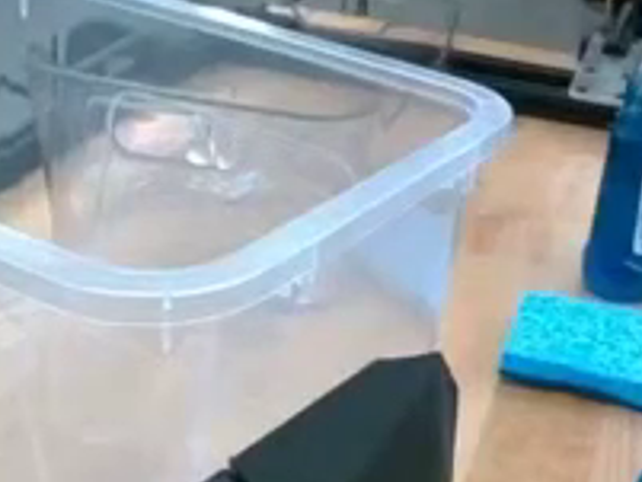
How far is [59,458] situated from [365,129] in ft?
0.556

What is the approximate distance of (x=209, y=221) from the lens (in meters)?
0.492

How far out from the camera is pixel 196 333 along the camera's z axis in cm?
26.2

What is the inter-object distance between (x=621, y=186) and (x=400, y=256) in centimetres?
21.1

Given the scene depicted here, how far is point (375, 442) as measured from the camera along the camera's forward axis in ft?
0.265

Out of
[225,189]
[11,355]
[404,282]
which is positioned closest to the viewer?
[11,355]

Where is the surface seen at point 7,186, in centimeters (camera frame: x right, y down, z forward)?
(-14.8, -2.8, 55.0)

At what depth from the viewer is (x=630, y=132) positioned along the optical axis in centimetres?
48.9

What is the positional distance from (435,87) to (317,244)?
13.2cm

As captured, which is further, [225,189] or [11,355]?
[225,189]

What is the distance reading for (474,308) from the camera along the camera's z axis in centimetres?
52.4

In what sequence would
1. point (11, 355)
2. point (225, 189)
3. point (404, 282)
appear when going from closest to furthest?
point (11, 355) → point (404, 282) → point (225, 189)

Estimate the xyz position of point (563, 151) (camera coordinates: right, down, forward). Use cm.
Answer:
(17.0, -6.2, 70.9)

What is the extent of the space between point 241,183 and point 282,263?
0.219 m

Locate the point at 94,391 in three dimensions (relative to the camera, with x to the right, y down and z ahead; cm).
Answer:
(-5.5, 3.7, 28.1)

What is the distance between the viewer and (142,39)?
456mm

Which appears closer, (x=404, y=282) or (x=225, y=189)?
(x=404, y=282)

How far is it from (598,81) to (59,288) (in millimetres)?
628

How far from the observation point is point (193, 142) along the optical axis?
473mm

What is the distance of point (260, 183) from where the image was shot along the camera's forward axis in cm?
46.6

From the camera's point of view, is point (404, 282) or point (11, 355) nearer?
point (11, 355)

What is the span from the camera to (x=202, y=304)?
0.244m

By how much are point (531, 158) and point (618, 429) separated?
295 mm
